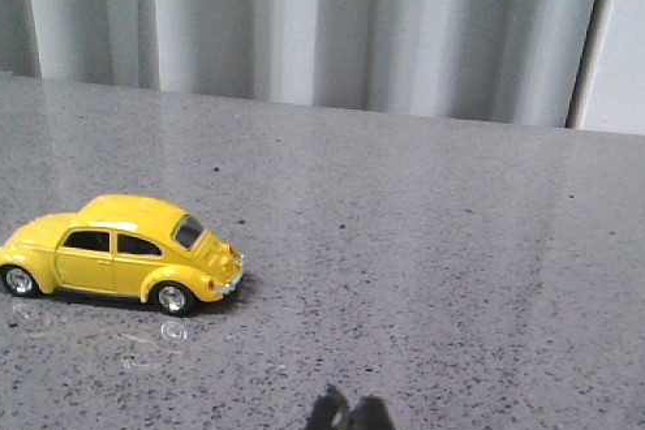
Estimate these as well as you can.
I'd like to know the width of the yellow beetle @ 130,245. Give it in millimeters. 47 mm
